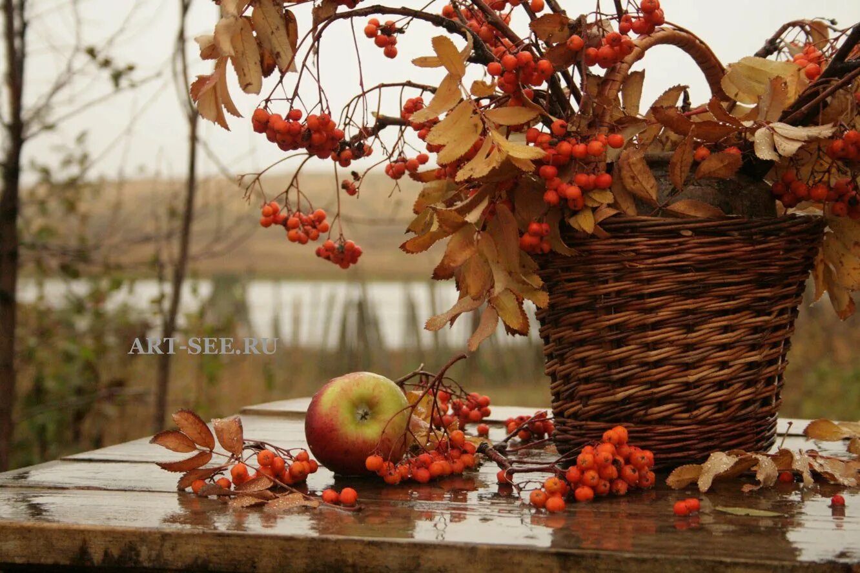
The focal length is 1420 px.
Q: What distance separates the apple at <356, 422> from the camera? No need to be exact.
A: ~103 centimeters
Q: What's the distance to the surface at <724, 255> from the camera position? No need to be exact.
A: ~97 centimeters
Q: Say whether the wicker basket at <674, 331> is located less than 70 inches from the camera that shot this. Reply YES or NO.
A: YES
